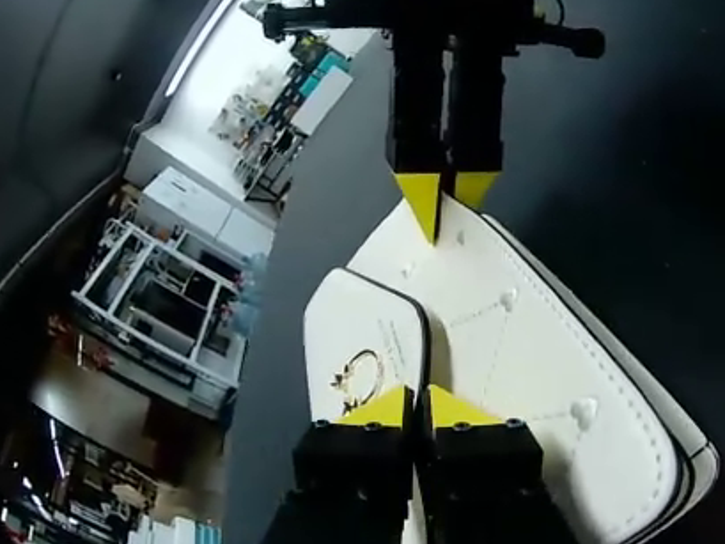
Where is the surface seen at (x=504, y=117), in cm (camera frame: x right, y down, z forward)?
(11.0, -12.3, 26.5)

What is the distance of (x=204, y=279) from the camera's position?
391.1 cm

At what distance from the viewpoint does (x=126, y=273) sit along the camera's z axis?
326.4 centimetres

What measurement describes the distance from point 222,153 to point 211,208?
130.9cm

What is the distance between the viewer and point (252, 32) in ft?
14.81

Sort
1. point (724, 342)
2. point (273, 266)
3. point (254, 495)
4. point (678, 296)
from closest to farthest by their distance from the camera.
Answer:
point (724, 342), point (678, 296), point (254, 495), point (273, 266)

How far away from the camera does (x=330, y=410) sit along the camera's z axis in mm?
166

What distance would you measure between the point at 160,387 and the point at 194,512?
163.0 cm

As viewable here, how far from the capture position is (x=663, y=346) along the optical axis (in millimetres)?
98

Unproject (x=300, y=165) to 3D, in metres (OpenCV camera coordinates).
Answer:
(-0.205, -0.337, 1.162)

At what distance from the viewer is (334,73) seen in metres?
1.44

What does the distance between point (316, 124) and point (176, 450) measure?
478.7 centimetres

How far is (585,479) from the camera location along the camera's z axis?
7.5 centimetres

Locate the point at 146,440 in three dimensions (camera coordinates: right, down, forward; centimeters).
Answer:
(-302.0, 227.4, 412.5)

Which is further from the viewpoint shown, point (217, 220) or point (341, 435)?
point (217, 220)

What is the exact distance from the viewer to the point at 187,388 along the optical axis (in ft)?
9.34

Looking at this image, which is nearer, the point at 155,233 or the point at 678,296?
the point at 678,296

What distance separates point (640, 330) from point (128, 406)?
549.3 cm

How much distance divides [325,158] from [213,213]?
4.22m

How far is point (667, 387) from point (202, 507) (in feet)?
13.53

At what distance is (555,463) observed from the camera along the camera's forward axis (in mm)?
85

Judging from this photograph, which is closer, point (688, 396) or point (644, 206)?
point (688, 396)

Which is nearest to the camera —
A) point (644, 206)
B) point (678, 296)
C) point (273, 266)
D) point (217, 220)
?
point (678, 296)
